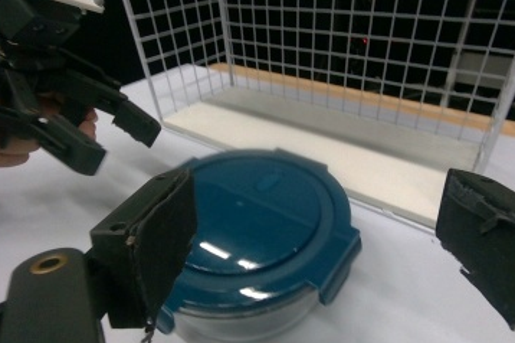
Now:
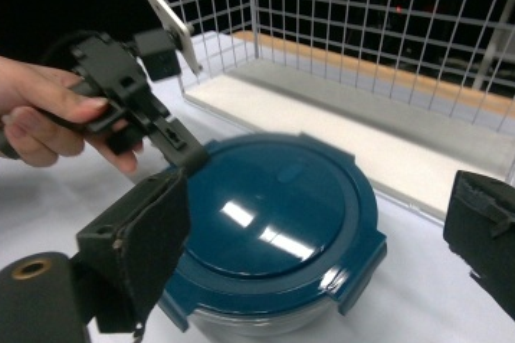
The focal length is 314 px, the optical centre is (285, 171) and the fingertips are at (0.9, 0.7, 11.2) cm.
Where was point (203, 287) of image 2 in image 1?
[188, 285]
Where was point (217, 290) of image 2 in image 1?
[203, 287]
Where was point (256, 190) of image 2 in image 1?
[236, 198]
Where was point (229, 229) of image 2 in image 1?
[211, 233]
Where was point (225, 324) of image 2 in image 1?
[208, 323]
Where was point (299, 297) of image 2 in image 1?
[283, 288]
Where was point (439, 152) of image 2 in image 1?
[407, 160]
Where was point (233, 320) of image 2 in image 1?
[220, 316]
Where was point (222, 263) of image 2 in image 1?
[206, 263]
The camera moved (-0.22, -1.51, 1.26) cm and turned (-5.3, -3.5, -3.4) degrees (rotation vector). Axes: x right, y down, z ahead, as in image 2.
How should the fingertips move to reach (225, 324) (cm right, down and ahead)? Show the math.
Match in image 1: (208, 323)
Lens distortion: small
Corrected for the turn = (208, 323) rotated by (5.3, 3.5, 3.4) degrees = (223, 283)
Shift in y = 283 − 324 = -41 px
Pixels from centre = 283 − 171 = 112 px
Depth = (focal length × move down − pixels from centre × move ahead) / shift = (314 × (-1.51) − 112 × 1.26) / (-41) = (-474.14 − 141.12) / (-41) = -615.26 / (-41) = 15.0 cm
Right of the camera = (x − centre x) × depth / focal length = (225 − 285) × 15.0 / 314 = -2.9 cm
Down from the camera = (y − centre y) × depth / focal length = (324 − 171) × 15.0 / 314 = 7.3 cm
From the fingertips = (right, down, depth) − fingertips = (-2.9, 7.3, 15.0) − (0.9, 0.7, 11.2) = (-3.8, 6.6, 3.8) cm
If I closed now, would that point be between the fingertips? no
